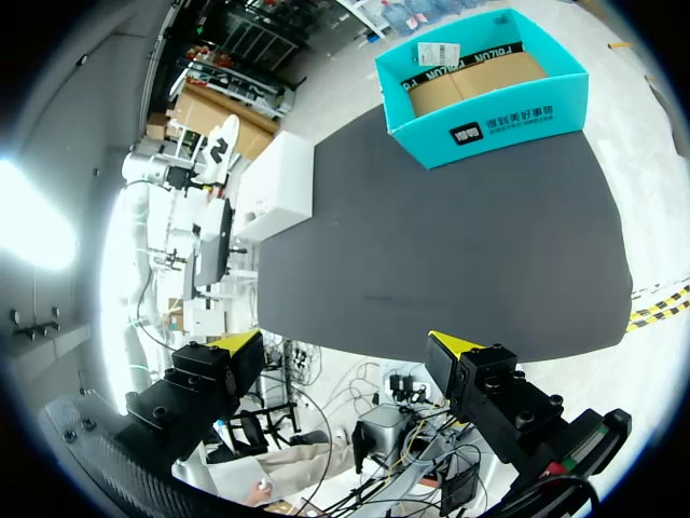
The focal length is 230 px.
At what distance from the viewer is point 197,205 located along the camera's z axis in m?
4.410

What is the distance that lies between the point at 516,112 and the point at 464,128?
0.108m

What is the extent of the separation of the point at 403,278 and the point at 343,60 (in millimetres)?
3343

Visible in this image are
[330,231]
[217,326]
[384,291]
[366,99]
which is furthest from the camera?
[217,326]

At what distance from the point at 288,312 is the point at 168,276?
4200 millimetres

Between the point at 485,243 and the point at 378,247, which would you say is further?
the point at 378,247

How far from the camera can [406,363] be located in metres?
1.089

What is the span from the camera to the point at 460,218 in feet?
1.327

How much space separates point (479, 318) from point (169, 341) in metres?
1.991

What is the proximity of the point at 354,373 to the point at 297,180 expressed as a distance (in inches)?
52.81

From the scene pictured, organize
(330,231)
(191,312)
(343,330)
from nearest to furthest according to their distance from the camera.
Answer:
1. (343,330)
2. (330,231)
3. (191,312)

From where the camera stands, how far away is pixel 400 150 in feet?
1.721

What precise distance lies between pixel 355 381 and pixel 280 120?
385.0 centimetres

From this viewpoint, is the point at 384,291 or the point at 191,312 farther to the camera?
the point at 191,312

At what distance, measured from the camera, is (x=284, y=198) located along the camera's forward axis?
661 mm

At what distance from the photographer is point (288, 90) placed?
3.064 m

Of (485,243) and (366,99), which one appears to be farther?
(366,99)

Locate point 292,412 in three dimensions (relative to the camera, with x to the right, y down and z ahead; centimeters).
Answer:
(-52.4, 152.7, 177.7)

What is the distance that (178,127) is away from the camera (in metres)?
3.057

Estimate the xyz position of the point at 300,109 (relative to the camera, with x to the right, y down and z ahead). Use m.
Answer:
(-0.693, -2.150, 2.847)

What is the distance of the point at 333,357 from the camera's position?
63.94 inches

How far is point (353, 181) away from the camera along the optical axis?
2.058 feet

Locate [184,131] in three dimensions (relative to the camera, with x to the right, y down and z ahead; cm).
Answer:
(-319.1, -243.1, 315.5)
